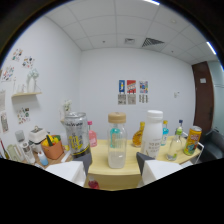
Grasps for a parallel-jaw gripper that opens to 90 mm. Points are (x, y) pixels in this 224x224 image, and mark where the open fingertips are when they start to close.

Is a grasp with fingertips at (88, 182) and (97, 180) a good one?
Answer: Yes

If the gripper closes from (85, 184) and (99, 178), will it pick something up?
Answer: Yes

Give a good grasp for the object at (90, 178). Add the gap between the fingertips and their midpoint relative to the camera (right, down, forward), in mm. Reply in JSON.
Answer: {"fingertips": [[89, 184], [95, 178]], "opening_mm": 36, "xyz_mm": [-69, 246, 232]}

